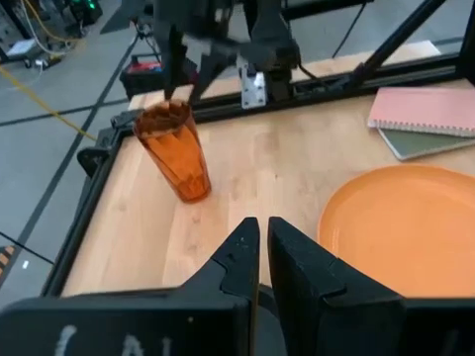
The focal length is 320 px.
A puck slides from the cup horizontally toward the right border of the image. Will it go over the image's central vertical line?
yes

Swinging the camera right or left: which one points it more away from the cup?
right

